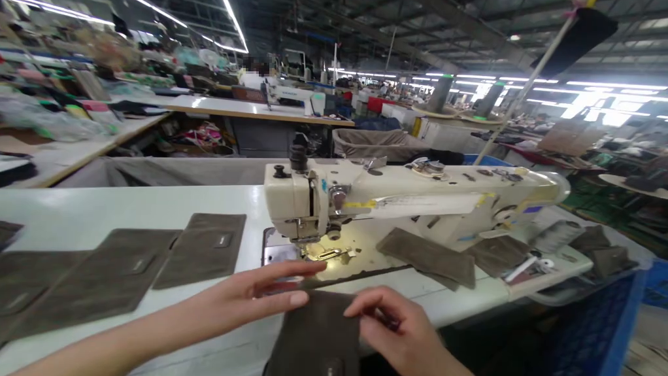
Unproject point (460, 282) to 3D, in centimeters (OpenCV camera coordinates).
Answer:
(22.3, 22.2, 30.0)

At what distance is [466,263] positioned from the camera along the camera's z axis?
1.093ft

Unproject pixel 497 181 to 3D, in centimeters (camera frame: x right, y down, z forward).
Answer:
(27.4, -1.8, 29.2)

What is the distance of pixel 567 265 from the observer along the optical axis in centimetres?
34.5

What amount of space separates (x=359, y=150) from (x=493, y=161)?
1.040 m

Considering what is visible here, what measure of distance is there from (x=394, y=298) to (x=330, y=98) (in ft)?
6.616

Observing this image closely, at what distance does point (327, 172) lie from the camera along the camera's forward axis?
267mm

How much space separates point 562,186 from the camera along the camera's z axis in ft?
1.132

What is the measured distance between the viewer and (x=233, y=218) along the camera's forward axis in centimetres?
46.6

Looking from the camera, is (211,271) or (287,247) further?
(287,247)

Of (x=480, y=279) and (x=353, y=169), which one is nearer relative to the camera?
(x=353, y=169)

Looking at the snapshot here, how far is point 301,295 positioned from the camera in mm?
194

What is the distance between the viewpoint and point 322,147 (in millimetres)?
2090

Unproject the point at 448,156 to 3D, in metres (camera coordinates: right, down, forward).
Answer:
(0.742, -0.280, 1.217)

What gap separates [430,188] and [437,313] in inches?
10.42

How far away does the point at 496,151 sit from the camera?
257.3 cm

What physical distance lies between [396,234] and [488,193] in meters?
0.203

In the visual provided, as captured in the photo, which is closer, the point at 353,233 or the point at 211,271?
the point at 211,271

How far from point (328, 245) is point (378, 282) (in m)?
0.133

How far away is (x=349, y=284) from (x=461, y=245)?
271 millimetres

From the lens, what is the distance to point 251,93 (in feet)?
8.521
